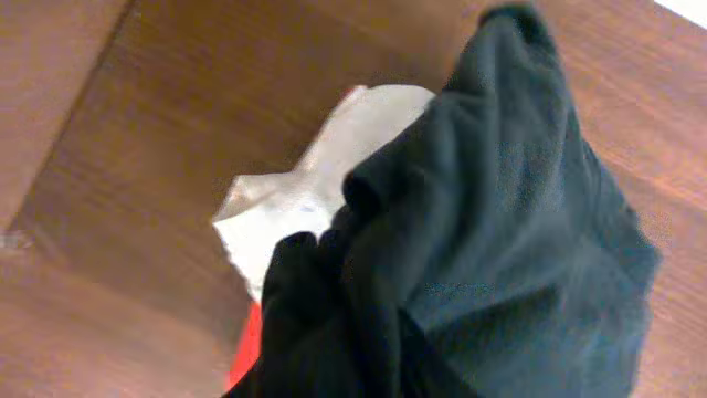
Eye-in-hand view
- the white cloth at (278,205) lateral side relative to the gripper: left
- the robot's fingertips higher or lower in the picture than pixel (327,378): higher
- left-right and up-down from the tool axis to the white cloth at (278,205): left: 4.6 cm, down: 2.9 cm
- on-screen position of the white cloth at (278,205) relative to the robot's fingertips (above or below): above
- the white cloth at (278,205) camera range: 22.2 cm
